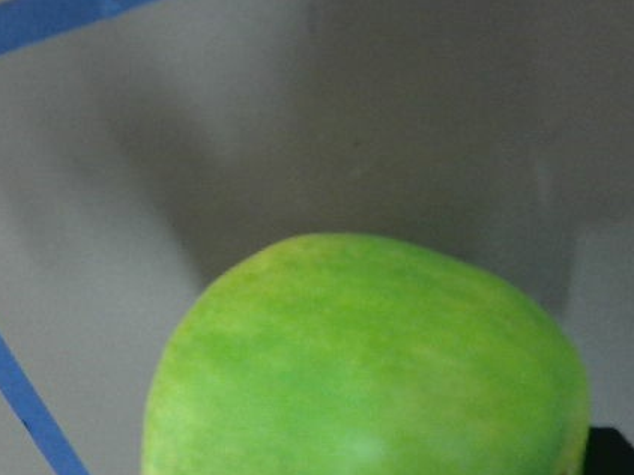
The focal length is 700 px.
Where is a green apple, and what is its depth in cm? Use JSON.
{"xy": [362, 394], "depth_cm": 11.9}
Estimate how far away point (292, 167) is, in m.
0.153
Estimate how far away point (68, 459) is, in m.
0.198
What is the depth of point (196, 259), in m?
0.165
